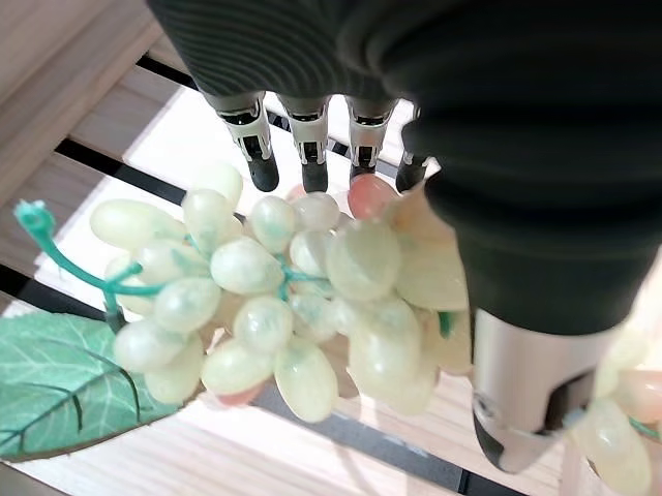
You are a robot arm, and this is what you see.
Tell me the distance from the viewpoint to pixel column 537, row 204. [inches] Maybe 1.9 inches.
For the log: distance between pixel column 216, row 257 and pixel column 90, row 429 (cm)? Approximately 8.0 centimeters.
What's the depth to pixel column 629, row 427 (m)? Roughly 0.135 meters.
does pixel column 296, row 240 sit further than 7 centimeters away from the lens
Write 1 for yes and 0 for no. 1
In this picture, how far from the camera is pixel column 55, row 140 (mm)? I'd estimate 155 millimeters.
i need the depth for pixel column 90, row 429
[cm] Estimated at 12.2 centimeters.
